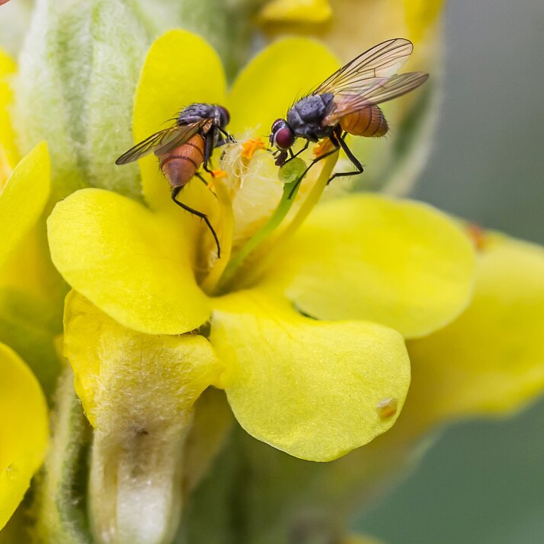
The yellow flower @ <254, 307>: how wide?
About 20 mm, judging by the image.
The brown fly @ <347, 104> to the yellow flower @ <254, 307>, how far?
Roughly 10 mm.
